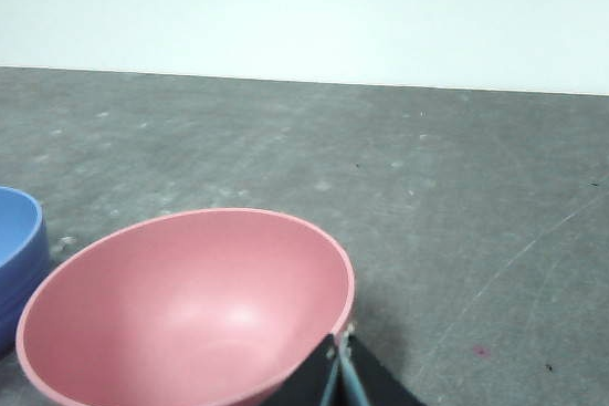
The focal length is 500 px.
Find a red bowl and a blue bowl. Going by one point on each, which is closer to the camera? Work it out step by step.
Red bowl: at (170, 325), depth ≈ 28.3 cm
Blue bowl: at (1, 220), depth ≈ 32.8 cm
Compare the depths: 28.3 < 32.8
Closer to the camera: red bowl
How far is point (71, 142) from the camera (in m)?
0.576
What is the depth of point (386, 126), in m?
0.601
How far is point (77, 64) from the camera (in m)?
0.846
